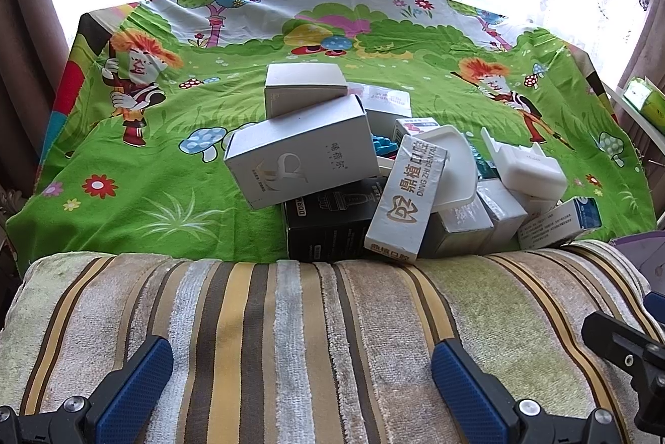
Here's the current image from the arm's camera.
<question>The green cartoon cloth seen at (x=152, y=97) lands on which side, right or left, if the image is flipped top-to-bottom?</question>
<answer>left</answer>
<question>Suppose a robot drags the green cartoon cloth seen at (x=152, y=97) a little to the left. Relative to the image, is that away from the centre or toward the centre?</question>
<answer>away from the centre</answer>
